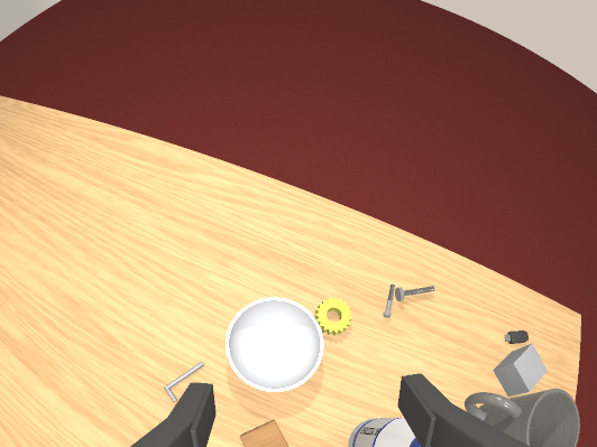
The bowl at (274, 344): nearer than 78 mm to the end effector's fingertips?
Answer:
No
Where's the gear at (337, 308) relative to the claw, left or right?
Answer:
Right
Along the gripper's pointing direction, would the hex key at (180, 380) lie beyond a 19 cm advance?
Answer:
No
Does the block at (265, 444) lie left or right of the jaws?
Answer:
Left
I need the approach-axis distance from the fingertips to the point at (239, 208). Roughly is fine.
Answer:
Approx. 27 cm
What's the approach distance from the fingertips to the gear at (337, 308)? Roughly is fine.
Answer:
Approx. 20 cm
